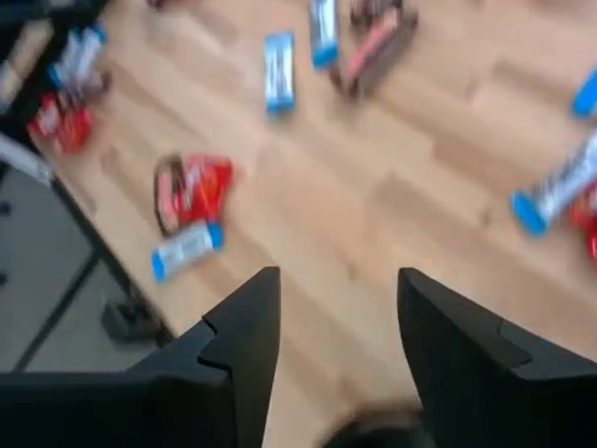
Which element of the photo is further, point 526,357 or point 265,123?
point 265,123

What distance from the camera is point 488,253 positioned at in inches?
12.30

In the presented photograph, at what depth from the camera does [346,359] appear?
352 millimetres

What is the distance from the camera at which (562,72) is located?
0.31 m

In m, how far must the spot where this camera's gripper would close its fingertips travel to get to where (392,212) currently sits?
0.26

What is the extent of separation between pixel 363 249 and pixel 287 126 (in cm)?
15.7

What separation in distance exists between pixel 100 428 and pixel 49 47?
30.79 inches

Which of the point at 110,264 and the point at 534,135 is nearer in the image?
the point at 534,135

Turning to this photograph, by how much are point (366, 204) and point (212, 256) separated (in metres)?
0.18

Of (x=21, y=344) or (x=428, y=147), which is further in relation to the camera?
(x=21, y=344)

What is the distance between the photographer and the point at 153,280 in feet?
1.56

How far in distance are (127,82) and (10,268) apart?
219.6 cm

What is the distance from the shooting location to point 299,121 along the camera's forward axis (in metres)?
0.42

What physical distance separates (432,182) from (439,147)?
0.103 feet

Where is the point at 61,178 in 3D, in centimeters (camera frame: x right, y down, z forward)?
(-34.7, -6.7, 60.0)

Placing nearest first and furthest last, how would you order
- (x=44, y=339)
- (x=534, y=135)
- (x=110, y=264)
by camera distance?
(x=534, y=135) < (x=110, y=264) < (x=44, y=339)

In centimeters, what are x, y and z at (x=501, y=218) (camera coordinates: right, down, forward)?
(16.0, -0.4, 31.2)

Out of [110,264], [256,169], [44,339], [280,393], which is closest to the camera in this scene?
[280,393]

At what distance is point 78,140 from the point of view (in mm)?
580

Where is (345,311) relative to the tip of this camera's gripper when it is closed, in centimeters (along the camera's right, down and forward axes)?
(2.8, 6.0, 25.1)

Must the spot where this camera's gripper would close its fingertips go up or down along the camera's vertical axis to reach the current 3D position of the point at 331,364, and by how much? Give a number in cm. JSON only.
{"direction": "down", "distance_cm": 10.6}

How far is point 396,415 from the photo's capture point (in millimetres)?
316

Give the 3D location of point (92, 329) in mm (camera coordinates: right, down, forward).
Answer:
(-920, 470, 1833)

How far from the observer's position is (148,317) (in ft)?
1.46

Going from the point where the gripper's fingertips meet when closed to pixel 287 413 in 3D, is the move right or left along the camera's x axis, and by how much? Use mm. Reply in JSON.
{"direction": "left", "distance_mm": 23}

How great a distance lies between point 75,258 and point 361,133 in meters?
1.99

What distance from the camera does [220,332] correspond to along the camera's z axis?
0.228ft
